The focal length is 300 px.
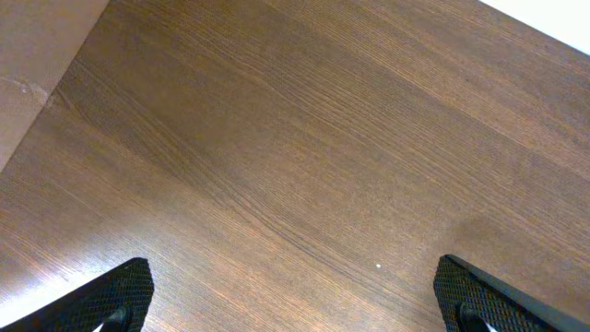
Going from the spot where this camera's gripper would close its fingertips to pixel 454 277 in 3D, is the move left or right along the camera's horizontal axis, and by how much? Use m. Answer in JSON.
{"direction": "right", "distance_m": 0.046}

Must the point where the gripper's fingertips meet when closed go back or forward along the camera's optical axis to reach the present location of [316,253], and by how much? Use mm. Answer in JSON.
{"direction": "forward", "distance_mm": 301}

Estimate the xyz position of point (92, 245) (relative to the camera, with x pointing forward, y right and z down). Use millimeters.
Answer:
(412, -283, 110)

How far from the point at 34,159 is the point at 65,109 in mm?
84

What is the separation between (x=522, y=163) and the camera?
39.1 cm

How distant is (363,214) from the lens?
15.64 inches

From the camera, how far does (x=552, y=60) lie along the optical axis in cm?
39.9

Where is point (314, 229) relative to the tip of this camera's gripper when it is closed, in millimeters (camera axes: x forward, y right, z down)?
(304, 26, 49)

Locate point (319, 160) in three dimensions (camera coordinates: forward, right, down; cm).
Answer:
(40.6, 3.1, -0.8)

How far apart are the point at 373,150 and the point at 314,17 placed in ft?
0.678

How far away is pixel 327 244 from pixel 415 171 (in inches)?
6.00

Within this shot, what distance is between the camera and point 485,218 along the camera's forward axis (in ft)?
1.275

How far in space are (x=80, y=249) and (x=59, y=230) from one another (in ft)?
0.138

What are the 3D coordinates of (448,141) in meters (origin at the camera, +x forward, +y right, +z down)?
(0.399, 0.204, -0.034)

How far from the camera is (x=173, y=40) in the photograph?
43.2 centimetres

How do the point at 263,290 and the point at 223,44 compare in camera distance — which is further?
the point at 223,44

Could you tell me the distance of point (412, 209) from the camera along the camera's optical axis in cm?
39.4

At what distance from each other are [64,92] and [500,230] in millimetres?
635

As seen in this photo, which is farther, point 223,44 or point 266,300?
point 223,44

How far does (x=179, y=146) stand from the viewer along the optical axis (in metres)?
0.418

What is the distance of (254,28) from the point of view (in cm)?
42.6

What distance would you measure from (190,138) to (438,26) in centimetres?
37.8

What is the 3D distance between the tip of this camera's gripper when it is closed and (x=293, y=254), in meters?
0.314

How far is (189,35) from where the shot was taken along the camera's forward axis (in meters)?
0.431
